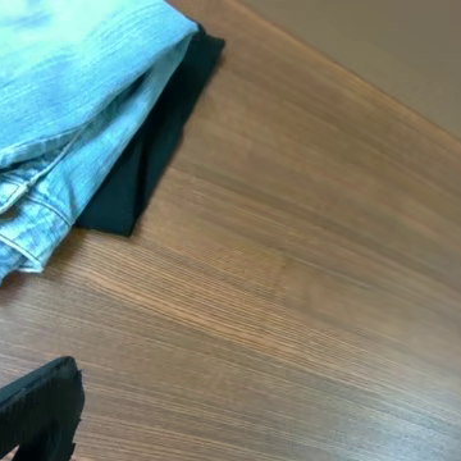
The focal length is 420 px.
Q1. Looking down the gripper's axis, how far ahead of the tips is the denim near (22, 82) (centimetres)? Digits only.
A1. 24.9

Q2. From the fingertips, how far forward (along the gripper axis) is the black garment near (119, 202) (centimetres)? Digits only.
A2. 25.6

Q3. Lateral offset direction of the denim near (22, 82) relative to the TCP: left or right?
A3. left

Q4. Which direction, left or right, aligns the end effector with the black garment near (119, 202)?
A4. left

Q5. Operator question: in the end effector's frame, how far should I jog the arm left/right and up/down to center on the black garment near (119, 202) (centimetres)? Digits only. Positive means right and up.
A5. (-14.2, -6.1)

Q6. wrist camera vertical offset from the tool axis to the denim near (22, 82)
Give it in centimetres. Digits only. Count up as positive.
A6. +3.7

